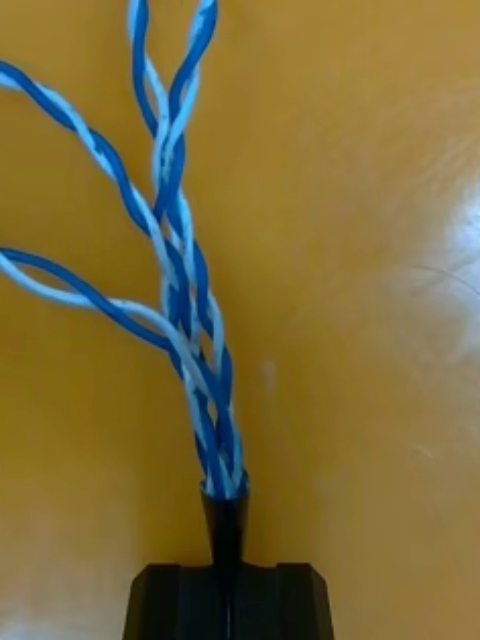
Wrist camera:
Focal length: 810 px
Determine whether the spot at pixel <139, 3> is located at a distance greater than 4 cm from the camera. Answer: Yes.
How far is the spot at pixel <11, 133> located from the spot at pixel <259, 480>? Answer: 5.4 cm.
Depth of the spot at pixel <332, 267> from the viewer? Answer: 9.8 cm.
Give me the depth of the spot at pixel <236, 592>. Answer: 10.0 cm.
